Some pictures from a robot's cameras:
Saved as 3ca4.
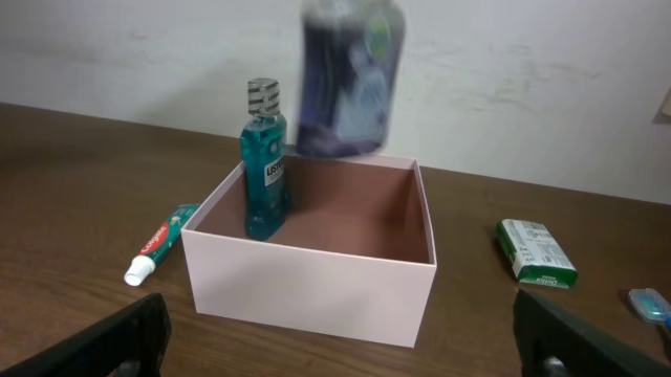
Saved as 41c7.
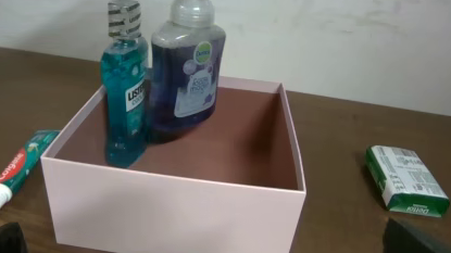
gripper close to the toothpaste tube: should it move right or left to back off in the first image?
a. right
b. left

a

